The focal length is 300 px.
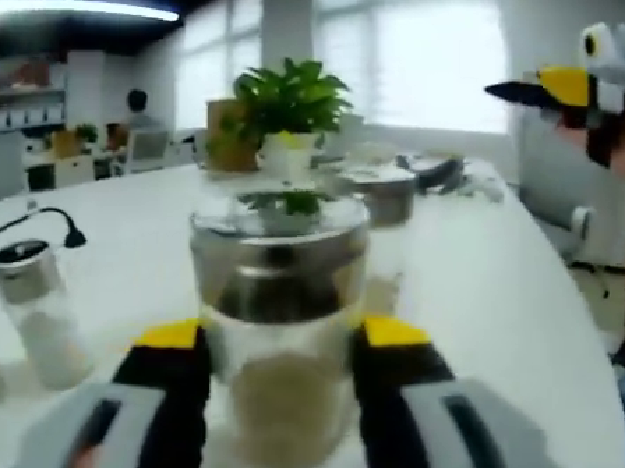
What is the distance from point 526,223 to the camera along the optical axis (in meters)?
0.434

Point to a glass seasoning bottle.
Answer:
[279, 328]

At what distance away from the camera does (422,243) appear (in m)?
0.377

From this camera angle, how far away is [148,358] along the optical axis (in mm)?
78

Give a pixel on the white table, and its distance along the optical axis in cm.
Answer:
[498,279], 27.1 cm

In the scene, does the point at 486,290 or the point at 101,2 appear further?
the point at 101,2

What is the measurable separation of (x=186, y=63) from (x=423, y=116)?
3266 mm

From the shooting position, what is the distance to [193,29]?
3044 mm

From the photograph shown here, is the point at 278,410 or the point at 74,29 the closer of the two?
the point at 278,410

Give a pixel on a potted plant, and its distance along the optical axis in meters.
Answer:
(286, 112), 0.786 meters

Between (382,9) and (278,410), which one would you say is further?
(382,9)

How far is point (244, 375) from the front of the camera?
0.083m

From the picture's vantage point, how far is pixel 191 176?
2.936ft

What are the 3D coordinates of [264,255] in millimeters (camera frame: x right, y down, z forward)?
(-12, 5, 70)

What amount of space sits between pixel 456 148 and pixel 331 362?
88.18 inches

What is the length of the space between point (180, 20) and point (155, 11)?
808 millimetres

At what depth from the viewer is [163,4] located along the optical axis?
2.566 m

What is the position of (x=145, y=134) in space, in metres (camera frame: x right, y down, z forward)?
(-1.390, -0.802, 2.039)

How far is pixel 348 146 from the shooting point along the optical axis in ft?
4.299

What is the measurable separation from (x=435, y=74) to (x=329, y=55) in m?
0.980
